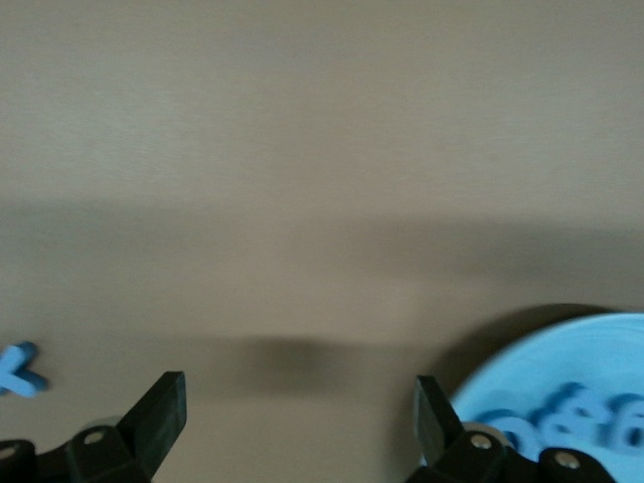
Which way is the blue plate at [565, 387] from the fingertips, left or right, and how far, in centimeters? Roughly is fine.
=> It's 14 centimeters right.
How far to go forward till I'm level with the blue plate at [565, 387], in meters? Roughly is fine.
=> 0.04 meters.
